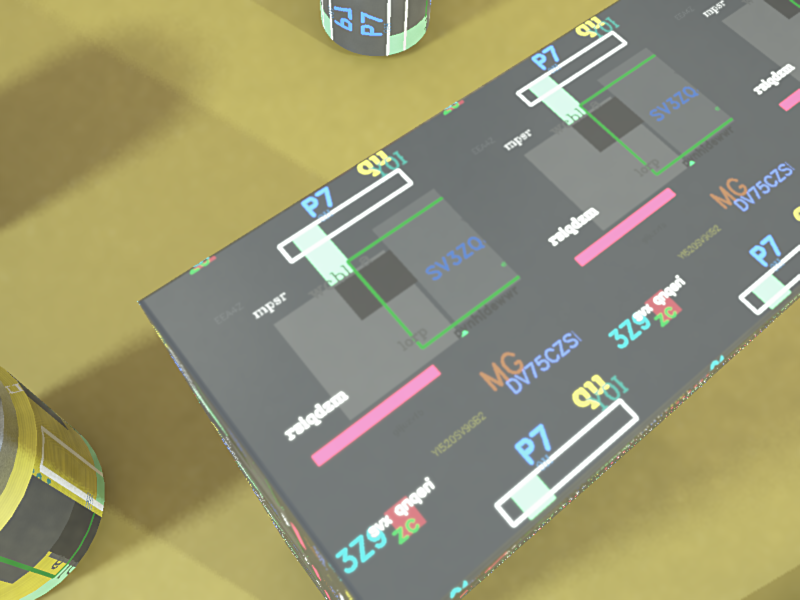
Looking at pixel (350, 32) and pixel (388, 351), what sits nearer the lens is pixel (388, 351).
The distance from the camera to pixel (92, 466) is 12.4 in.
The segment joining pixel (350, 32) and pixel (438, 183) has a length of 12.7 in.
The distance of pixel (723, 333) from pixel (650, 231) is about 0.8 in.
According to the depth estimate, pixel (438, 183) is 5.0 in from the camera.
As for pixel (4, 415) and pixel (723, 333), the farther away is pixel (4, 415).
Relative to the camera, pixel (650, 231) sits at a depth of 4.9 in.
